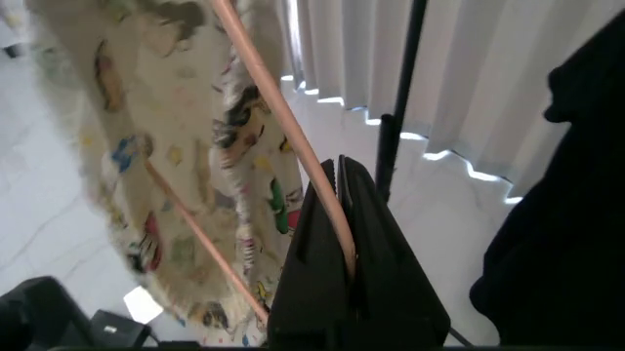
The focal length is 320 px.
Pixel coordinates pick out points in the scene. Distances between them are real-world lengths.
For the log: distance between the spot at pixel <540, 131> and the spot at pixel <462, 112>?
1 ft or so.
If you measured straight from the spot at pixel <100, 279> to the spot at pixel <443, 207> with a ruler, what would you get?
Around 4 ft.
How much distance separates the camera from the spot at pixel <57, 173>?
The depth is 5 ft.
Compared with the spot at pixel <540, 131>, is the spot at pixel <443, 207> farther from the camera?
Yes.
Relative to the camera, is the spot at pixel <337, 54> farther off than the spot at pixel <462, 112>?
Yes.
